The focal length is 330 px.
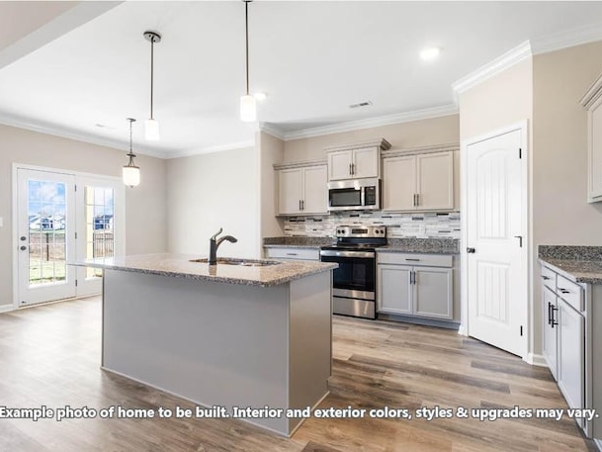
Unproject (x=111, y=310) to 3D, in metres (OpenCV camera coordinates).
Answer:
(-1.54, 0.68, 2.62)

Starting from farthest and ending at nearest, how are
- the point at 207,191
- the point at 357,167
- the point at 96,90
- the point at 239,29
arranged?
1. the point at 207,191
2. the point at 357,167
3. the point at 96,90
4. the point at 239,29

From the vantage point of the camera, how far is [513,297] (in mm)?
2882

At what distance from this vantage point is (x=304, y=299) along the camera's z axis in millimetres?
1983

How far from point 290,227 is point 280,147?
1278 mm

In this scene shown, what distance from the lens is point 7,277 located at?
171 inches

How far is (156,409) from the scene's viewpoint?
2068 mm

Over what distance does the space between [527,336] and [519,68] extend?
2284 mm

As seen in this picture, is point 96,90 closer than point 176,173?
Yes

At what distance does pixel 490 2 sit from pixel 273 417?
9.86ft

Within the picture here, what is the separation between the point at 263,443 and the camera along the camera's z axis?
5.79 feet

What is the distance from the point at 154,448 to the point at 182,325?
0.71 m

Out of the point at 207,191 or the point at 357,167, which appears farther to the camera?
the point at 207,191

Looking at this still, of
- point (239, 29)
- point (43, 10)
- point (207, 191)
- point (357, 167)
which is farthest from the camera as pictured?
point (207, 191)

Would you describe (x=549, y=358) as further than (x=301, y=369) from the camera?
Yes

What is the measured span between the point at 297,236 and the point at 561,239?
3321 mm

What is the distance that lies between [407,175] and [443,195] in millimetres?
496

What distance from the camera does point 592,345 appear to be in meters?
1.68

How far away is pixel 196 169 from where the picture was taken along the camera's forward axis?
625cm

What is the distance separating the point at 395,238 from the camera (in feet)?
14.5

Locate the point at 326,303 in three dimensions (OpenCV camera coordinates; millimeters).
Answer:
(178, 540, 2275)

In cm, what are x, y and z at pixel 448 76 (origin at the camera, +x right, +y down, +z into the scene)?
(147, -149, 326)

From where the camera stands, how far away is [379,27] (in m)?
2.46
